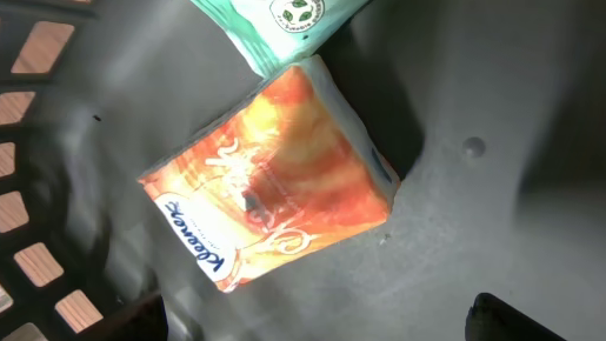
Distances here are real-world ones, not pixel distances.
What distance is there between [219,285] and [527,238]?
10.4cm

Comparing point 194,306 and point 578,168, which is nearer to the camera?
point 578,168

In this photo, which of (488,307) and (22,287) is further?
(22,287)

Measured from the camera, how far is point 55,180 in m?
0.186

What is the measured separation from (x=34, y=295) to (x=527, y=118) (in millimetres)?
208

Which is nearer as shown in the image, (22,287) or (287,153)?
(287,153)

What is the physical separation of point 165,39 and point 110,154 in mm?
63

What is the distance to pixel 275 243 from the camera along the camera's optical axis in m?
0.120

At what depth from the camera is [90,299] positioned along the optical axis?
18.5cm

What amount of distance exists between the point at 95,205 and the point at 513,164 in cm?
18.2

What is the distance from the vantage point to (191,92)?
0.148 metres

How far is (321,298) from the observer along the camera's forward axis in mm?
156

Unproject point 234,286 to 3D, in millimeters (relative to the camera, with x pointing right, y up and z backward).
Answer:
(-24, -41, -134)

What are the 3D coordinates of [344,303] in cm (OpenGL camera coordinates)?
(1.7, -5.4, -15.3)

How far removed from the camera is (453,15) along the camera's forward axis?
0.352 feet

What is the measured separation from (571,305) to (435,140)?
0.069 metres

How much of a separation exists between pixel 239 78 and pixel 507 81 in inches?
3.43

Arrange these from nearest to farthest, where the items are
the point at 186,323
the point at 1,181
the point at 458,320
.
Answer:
the point at 458,320 < the point at 1,181 < the point at 186,323

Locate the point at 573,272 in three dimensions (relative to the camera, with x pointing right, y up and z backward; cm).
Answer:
(8.5, -3.2, -11.6)

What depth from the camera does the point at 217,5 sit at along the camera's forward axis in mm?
101

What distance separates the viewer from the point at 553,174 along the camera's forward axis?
0.110 meters

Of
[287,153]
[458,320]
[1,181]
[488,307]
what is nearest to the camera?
[488,307]

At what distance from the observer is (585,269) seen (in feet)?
0.376
